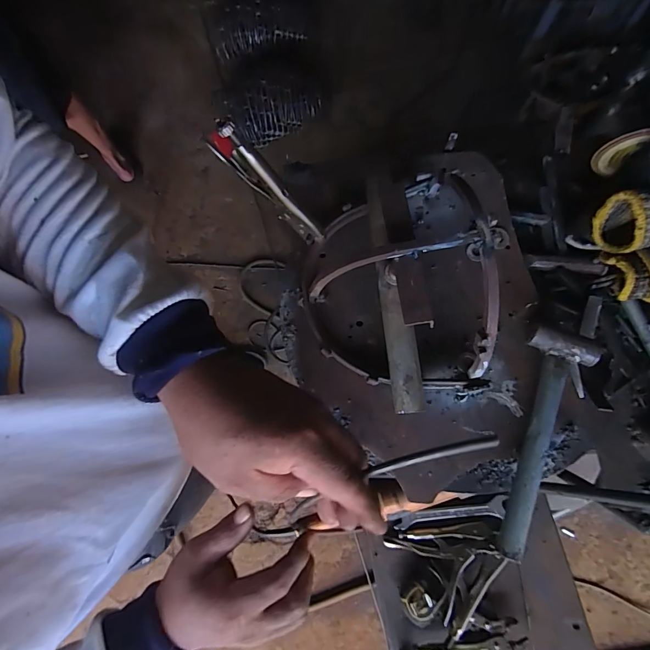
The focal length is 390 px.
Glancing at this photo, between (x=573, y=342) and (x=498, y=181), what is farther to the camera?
(x=498, y=181)

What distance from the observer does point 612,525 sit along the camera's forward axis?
1.150 m

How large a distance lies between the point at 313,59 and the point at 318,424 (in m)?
1.839

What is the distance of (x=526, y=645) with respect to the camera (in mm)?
610

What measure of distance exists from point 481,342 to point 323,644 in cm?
112.2

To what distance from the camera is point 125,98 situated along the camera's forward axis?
5.286 feet

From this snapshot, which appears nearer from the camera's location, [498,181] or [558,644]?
[498,181]

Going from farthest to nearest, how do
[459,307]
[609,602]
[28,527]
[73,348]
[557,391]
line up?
1. [609,602]
2. [459,307]
3. [557,391]
4. [73,348]
5. [28,527]

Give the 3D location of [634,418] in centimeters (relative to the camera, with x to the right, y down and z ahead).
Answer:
(37.0, 11.1, 46.5)

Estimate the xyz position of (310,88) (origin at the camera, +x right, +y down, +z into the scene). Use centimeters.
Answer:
(-5.5, -88.5, 146.1)

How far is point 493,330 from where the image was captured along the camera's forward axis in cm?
36.6

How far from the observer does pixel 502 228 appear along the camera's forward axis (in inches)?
19.46

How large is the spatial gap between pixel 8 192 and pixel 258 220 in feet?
4.033

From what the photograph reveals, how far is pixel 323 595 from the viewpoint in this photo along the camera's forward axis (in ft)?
3.571

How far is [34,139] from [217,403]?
0.198 m

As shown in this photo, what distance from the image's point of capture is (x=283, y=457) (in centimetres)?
21.0

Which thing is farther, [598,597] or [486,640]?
[598,597]

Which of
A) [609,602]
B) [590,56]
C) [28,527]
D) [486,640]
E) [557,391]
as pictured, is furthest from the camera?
[590,56]

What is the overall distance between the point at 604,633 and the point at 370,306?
49.86 inches

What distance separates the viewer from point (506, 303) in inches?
18.47

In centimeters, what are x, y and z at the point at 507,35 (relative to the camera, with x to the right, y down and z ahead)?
(71.5, -113.3, 152.8)

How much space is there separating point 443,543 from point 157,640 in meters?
0.508

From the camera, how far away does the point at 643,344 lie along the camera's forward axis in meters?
0.473
